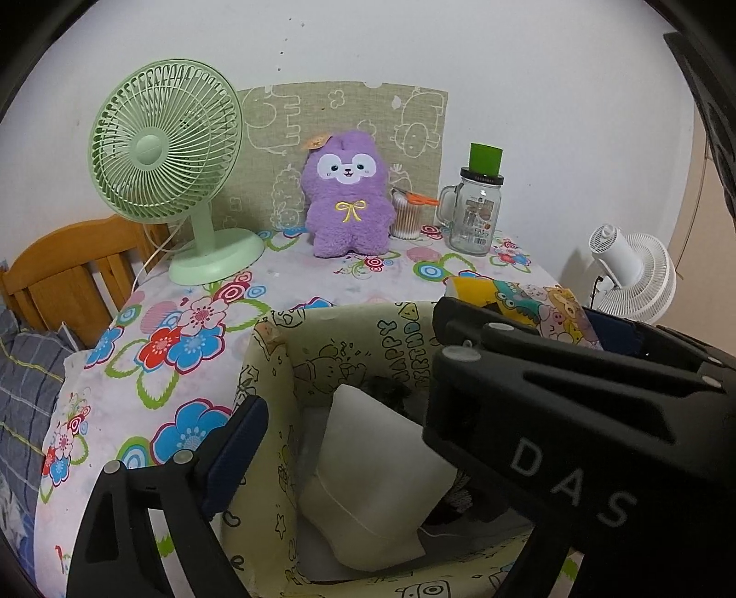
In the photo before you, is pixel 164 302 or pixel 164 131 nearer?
pixel 164 131

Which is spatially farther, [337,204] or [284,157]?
[284,157]

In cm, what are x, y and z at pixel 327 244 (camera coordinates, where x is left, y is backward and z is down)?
(6.4, -40.1, -11.3)

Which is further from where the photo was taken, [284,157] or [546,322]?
[284,157]

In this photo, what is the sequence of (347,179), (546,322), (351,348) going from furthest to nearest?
(347,179) > (351,348) > (546,322)

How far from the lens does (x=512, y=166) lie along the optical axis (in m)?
0.484

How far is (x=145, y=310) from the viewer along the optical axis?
0.309m

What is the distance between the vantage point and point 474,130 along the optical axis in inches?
17.03

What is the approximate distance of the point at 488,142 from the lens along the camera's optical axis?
450 millimetres

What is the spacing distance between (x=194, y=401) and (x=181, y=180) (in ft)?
0.792

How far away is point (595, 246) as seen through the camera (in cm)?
50.9

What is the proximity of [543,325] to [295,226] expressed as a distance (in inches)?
19.73

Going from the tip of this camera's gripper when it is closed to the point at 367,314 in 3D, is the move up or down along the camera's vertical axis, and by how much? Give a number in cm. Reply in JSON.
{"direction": "up", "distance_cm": 3.9}

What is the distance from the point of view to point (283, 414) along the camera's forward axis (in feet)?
0.506

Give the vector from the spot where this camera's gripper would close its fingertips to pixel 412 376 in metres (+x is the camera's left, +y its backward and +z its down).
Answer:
(-0.030, -0.065, 0.004)

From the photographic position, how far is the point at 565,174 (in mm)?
496

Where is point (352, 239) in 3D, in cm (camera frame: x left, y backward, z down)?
(2.8, -40.5, -12.1)

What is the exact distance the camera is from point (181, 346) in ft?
0.865

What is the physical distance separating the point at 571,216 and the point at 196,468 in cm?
83.3

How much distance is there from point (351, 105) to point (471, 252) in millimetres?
334

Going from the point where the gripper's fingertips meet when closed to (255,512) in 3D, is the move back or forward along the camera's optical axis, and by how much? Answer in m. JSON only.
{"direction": "back", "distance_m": 0.045}

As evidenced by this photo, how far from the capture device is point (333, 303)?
1.082 ft

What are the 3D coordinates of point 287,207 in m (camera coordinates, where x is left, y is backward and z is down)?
(0.158, -0.491, -0.216)

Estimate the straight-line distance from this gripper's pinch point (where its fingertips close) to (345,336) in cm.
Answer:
4.7

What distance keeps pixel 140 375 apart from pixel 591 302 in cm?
88.2

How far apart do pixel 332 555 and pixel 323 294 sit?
0.921 feet

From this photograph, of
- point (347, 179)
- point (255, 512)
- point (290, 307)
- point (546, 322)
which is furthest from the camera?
point (347, 179)
